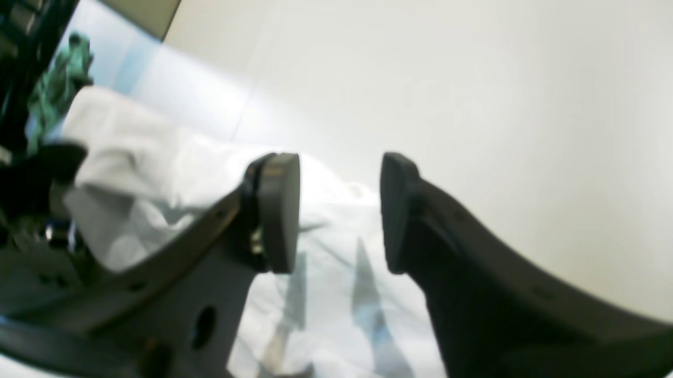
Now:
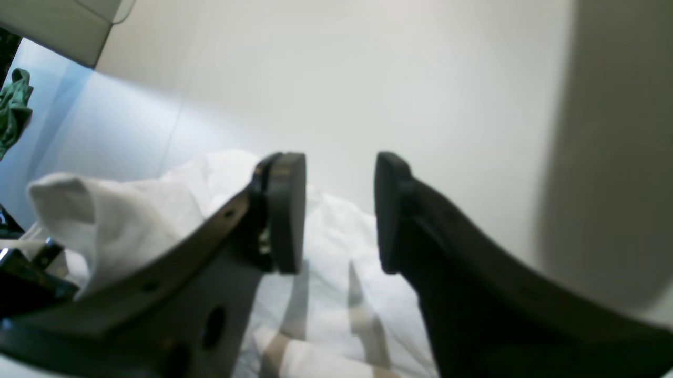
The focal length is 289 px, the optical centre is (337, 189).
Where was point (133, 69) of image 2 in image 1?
[202, 45]
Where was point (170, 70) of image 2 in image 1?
[241, 47]
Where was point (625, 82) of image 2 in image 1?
out of view
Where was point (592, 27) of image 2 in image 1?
out of view
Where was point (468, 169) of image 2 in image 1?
[642, 200]
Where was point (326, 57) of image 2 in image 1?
[434, 41]
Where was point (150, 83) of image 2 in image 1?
[219, 61]
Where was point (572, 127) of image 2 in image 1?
out of view
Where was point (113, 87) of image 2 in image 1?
[180, 63]
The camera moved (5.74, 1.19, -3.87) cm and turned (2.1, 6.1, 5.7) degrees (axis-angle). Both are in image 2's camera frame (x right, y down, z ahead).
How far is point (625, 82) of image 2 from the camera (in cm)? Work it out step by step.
In image 1: out of view, so can't triangulate
Depth by eye ≈ 18.6 cm
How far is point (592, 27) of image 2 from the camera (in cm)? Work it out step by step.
In image 1: out of view, so can't triangulate
Depth by eye ≈ 20.1 cm
